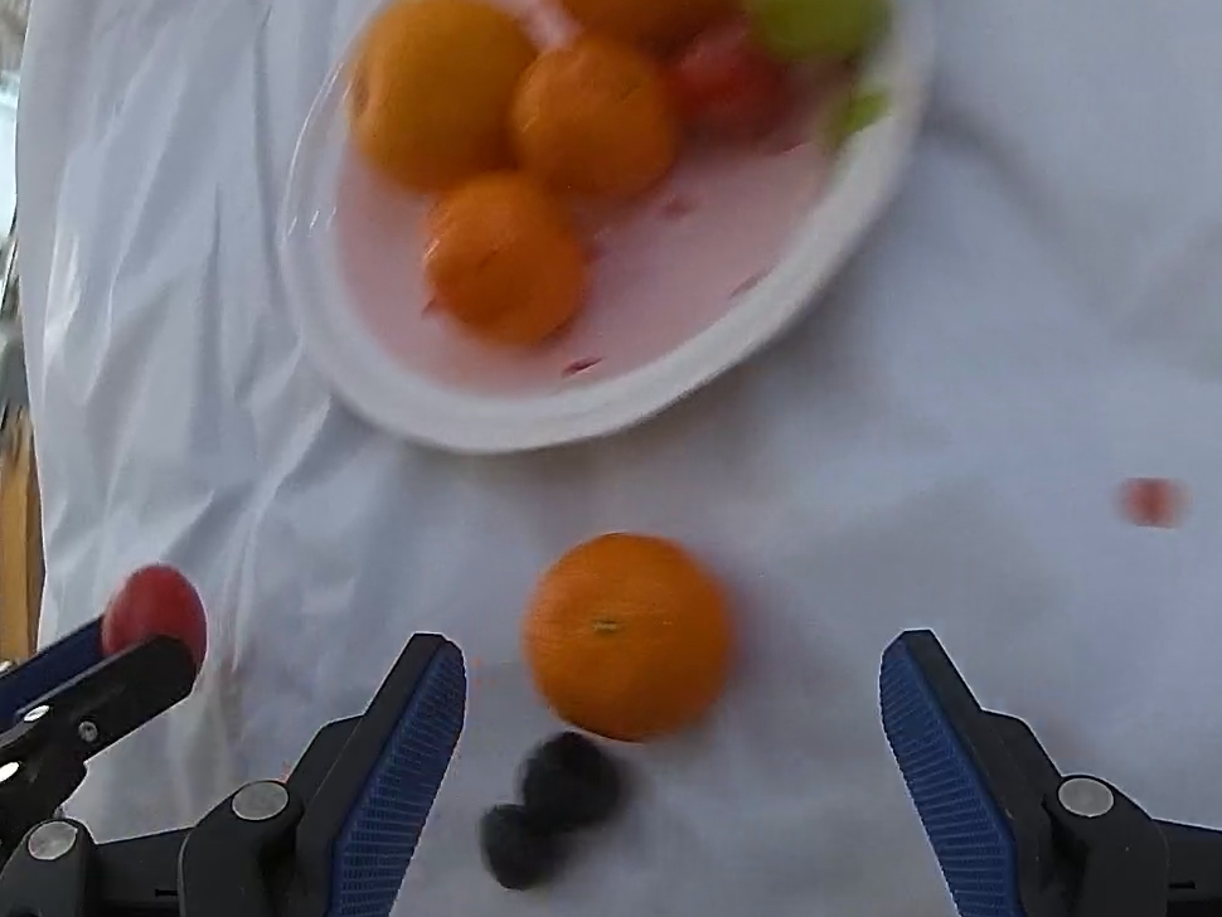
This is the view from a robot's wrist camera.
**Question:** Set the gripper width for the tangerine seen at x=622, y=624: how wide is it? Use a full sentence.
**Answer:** In reality, the tangerine seen at x=622, y=624 is 1.8in wide.

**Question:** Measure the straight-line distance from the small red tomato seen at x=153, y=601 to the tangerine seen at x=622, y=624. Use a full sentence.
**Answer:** The real-world distance between the small red tomato seen at x=153, y=601 and the tangerine seen at x=622, y=624 is approximately 5.2in.

